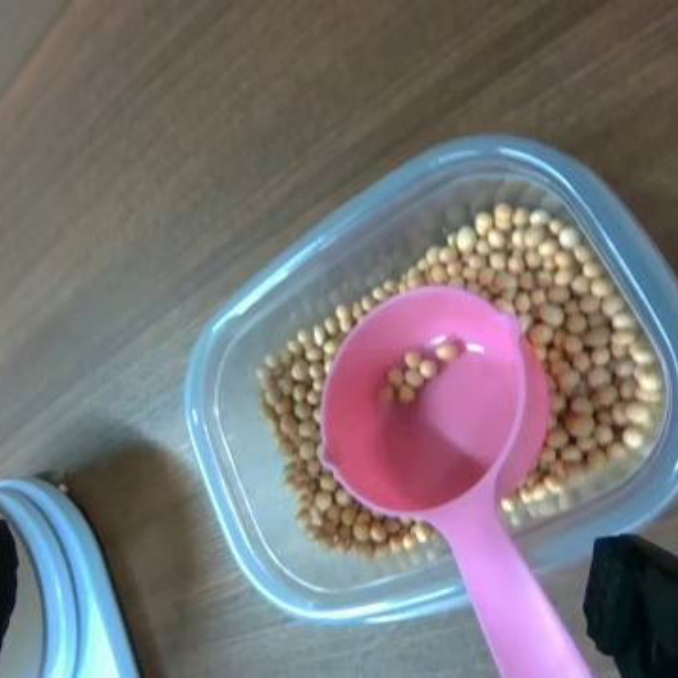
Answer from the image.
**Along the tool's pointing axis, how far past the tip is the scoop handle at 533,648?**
30 millimeters

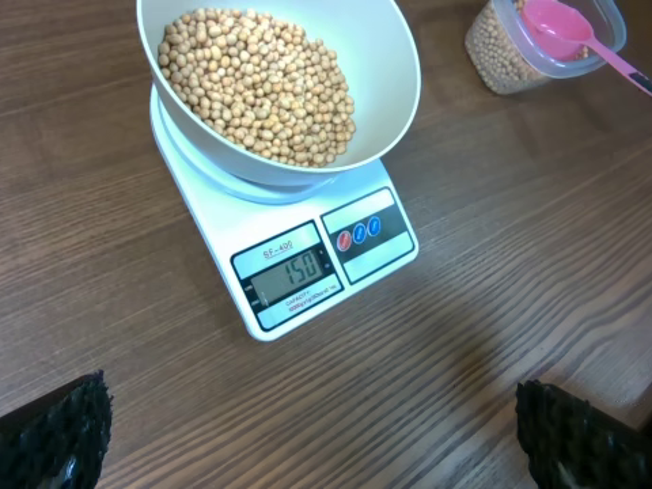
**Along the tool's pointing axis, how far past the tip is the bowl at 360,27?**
268 millimeters

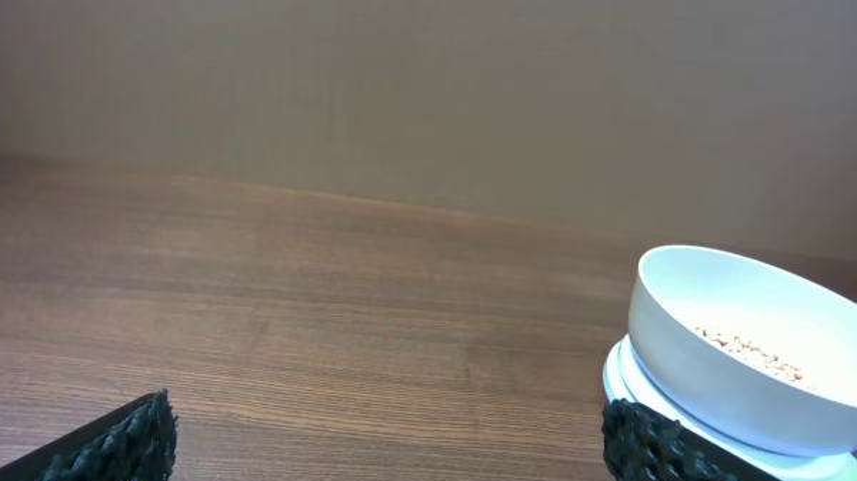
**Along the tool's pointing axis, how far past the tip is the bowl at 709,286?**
254 millimeters

